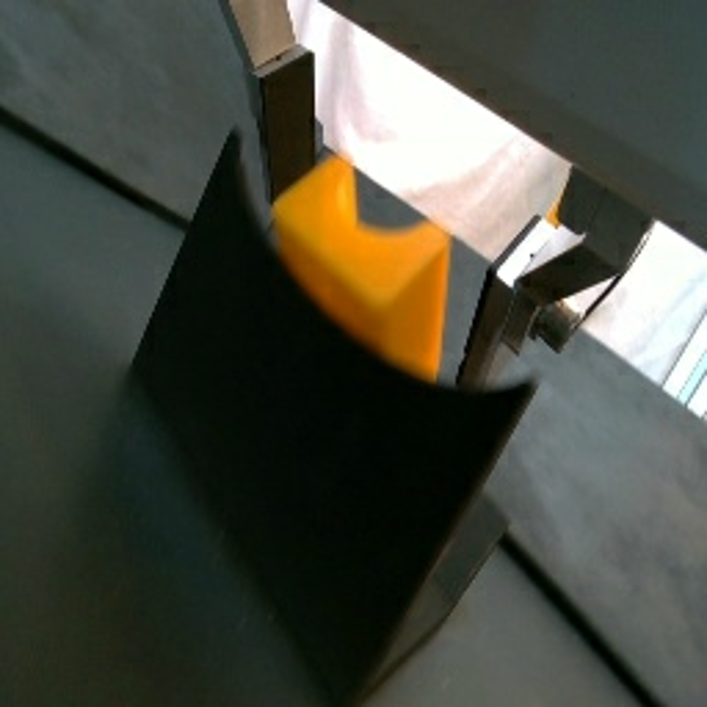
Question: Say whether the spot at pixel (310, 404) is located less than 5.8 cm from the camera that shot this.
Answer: no

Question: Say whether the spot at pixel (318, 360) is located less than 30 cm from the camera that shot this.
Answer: yes

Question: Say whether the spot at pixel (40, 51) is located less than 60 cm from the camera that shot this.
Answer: yes

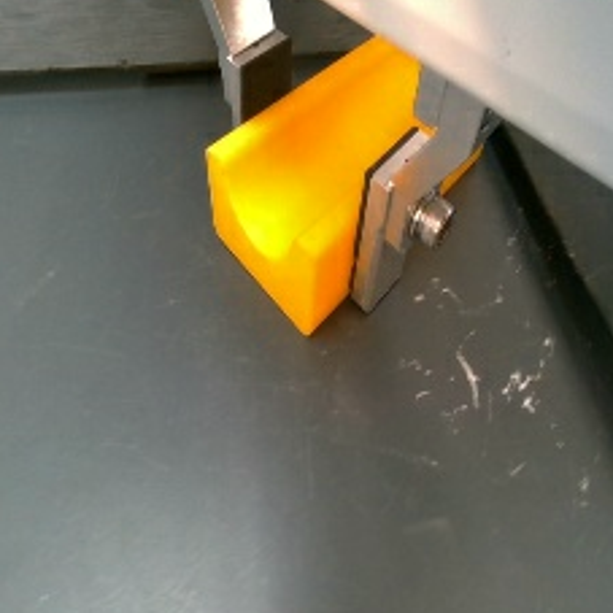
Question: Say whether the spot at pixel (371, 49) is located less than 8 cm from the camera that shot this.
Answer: no

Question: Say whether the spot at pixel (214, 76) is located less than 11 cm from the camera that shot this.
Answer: no

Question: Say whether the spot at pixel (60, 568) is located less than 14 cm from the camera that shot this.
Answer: yes

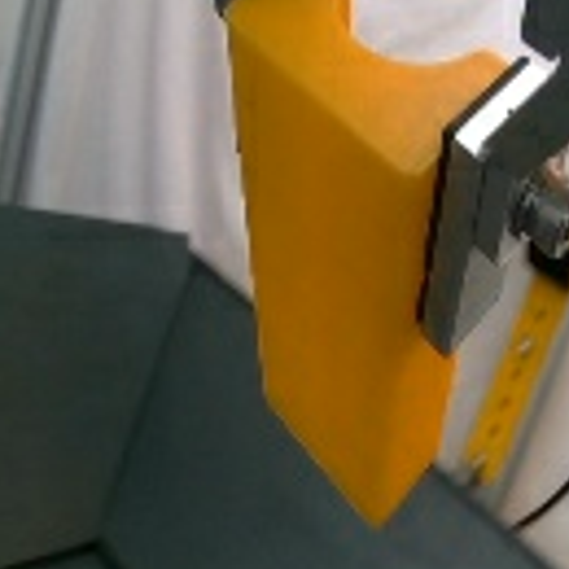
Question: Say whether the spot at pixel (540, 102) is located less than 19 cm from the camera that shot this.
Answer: yes

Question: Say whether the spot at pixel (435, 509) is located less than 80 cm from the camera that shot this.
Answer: yes

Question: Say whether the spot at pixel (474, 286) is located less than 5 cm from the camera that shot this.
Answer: no

